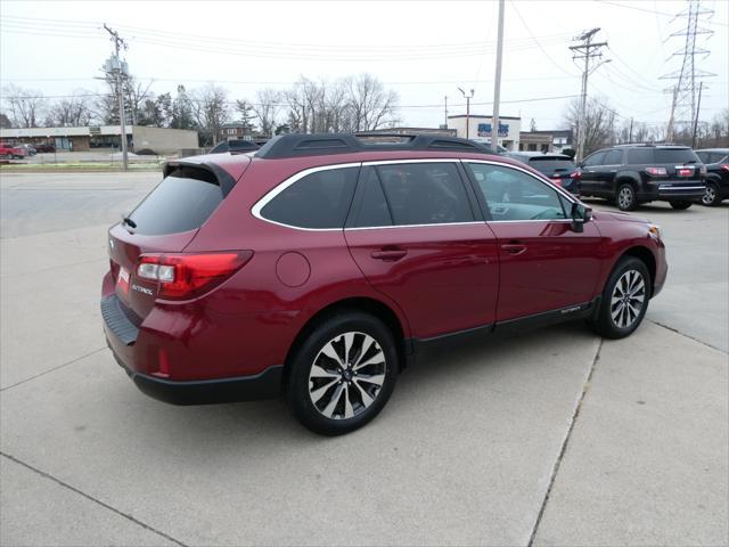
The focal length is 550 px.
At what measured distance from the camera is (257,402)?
369 centimetres

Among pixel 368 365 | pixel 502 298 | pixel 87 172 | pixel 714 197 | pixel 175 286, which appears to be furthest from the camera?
pixel 87 172

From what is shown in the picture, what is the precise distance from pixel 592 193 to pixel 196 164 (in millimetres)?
14296

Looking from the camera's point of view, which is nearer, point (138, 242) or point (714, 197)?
point (138, 242)

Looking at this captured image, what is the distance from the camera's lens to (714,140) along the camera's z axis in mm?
76000

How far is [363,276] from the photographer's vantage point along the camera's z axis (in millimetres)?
3086

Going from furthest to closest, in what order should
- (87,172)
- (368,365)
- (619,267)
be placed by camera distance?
1. (87,172)
2. (619,267)
3. (368,365)

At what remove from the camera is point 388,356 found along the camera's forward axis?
3311 millimetres

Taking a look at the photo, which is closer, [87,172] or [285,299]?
[285,299]

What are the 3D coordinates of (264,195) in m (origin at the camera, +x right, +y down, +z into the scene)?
(-0.54, -0.42, 2.94)

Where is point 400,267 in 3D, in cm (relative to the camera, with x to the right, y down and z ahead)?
(21, -4, 325)

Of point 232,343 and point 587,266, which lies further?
point 587,266

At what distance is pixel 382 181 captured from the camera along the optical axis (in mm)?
3354

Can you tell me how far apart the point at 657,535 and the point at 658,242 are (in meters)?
3.20

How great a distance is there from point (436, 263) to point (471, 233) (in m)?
0.38

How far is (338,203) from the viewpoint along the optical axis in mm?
3162

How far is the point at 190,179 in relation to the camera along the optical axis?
10.7 feet

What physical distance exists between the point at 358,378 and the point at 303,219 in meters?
0.98

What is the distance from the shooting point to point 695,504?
2625 millimetres

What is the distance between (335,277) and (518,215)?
5.62 ft

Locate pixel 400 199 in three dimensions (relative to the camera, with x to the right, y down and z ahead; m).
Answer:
(0.22, -0.46, 3.39)

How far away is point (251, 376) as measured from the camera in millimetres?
2861

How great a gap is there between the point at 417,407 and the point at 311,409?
2.77 feet
